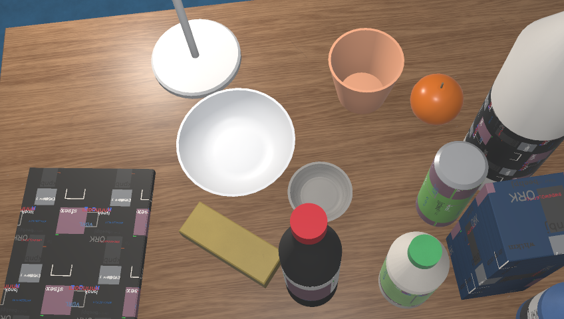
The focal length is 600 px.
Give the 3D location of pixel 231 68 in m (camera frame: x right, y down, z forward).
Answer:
(-0.067, -0.120, 0.794)

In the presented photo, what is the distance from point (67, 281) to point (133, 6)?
1.350 m

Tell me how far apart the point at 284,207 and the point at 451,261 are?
0.205 metres

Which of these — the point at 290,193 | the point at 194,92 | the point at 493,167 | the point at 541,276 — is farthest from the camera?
the point at 194,92

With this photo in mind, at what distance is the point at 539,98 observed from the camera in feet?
1.702

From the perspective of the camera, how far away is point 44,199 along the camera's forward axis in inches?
29.11

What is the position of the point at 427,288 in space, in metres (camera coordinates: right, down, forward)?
(0.140, 0.125, 0.581)

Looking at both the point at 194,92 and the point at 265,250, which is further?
the point at 194,92

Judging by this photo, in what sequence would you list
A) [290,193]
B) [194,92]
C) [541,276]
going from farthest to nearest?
[194,92] → [290,193] → [541,276]

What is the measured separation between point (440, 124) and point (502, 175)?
0.345ft

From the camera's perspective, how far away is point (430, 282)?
57.7 centimetres

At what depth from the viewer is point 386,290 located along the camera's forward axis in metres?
0.648

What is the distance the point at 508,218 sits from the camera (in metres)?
0.522

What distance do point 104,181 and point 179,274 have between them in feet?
0.497

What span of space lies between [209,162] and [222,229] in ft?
0.322

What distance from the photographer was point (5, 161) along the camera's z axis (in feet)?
2.541

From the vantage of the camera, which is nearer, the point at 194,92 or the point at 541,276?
the point at 541,276

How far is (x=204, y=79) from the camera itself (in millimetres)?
790

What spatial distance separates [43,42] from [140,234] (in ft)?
1.085

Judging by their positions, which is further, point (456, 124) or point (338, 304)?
point (456, 124)

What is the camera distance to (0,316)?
68.6 cm

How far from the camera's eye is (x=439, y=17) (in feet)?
2.704

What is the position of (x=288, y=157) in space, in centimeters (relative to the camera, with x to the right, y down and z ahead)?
(0.8, -0.2, 72.1)
